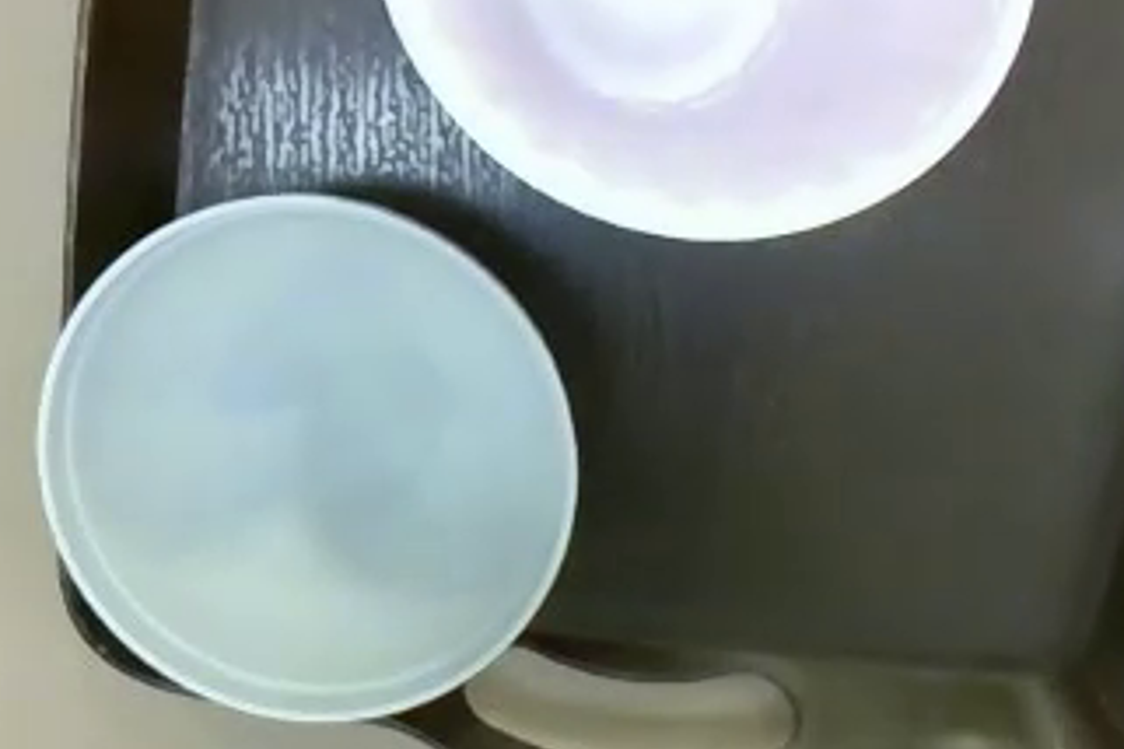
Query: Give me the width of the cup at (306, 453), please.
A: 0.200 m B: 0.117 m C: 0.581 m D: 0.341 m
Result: B
